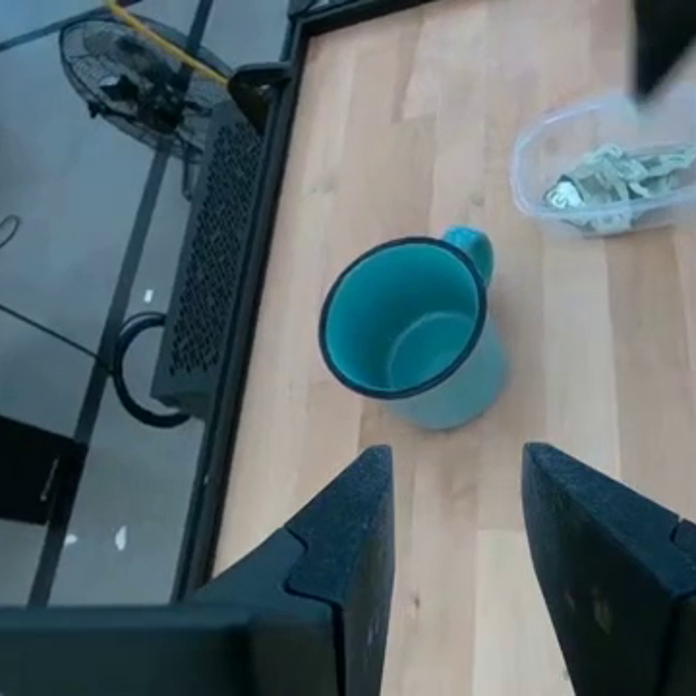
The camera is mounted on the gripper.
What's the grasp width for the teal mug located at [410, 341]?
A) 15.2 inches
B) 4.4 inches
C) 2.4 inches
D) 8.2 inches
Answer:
B) 4.4 inches
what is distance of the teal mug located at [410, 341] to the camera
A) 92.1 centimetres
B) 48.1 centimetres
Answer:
B) 48.1 centimetres
